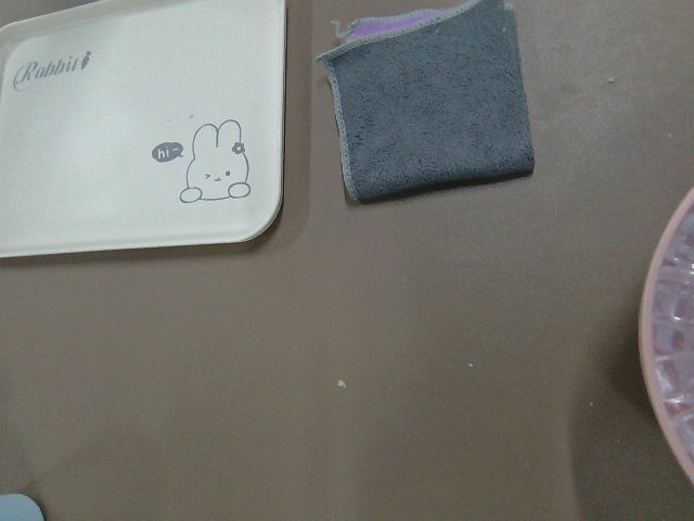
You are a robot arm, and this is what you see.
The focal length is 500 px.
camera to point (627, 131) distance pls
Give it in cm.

Depth: 30.5 centimetres.

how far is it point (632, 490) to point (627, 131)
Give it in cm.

Somewhere around 20.7 centimetres.

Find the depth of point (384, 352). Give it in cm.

32.6 centimetres from the camera.

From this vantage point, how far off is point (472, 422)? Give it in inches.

Approximately 11.9 inches.

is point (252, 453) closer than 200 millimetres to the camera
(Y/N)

N

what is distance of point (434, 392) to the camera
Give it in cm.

Somewhere near 31.3 centimetres.

